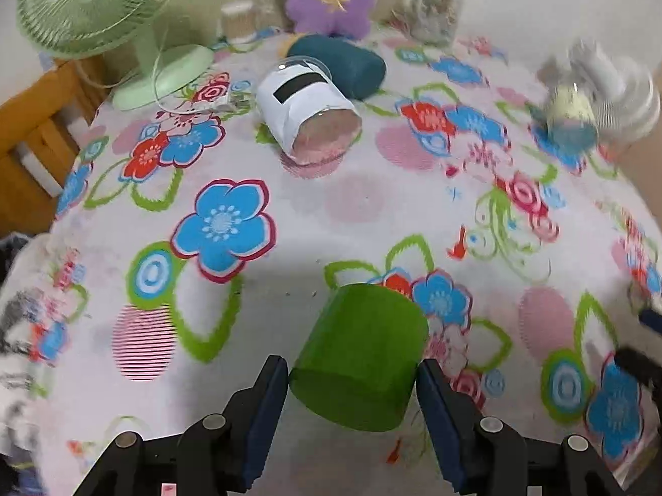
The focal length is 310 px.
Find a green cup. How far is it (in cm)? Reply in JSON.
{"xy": [362, 360], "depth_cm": 10.1}
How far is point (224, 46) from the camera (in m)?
0.375
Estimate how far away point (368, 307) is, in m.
0.114
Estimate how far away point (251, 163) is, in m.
0.247
